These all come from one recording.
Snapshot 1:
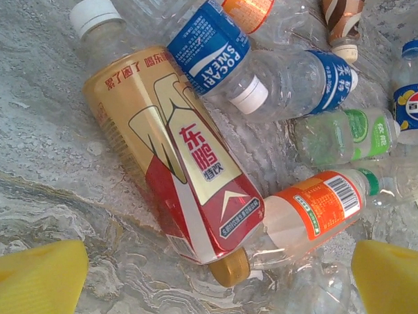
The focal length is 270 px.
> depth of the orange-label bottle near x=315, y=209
About 8.9 inches.
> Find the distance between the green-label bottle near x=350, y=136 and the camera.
Looks like 10.7 inches.
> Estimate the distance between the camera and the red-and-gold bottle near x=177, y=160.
The red-and-gold bottle near x=177, y=160 sits about 6.4 inches away.
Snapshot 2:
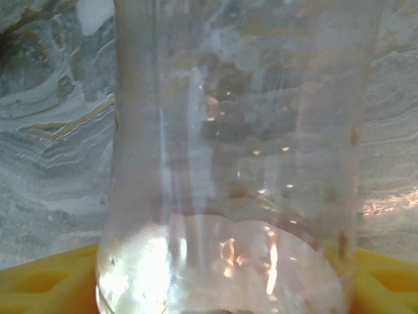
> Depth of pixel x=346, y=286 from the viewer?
It's 2.7 inches away.
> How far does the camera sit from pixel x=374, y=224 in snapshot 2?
3.7 inches, roughly.
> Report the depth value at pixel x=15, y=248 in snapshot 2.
Roughly 5.0 inches from the viewpoint.
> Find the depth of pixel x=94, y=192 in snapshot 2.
4.4 inches.
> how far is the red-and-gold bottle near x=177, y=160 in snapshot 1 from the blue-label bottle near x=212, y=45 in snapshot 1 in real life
I'd say 3.5 inches.
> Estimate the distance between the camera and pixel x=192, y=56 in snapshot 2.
Its depth is about 3.7 inches.
